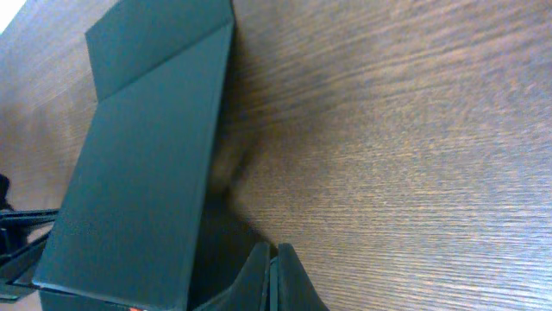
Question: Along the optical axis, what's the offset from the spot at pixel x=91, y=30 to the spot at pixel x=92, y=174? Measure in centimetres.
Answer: -6.7 centimeters.

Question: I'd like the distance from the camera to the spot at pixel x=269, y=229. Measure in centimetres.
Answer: 19.6 centimeters.

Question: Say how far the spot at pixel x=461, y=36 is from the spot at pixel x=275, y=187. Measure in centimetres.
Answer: 13.1 centimeters.

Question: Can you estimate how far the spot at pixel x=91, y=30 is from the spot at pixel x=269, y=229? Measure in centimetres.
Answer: 29.1 centimeters.

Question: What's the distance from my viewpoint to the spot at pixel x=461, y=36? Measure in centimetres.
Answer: 12.8 centimeters.

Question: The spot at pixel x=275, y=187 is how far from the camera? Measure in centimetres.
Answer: 19.0 centimeters.

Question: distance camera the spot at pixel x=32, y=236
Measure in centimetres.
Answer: 29.7 centimeters.

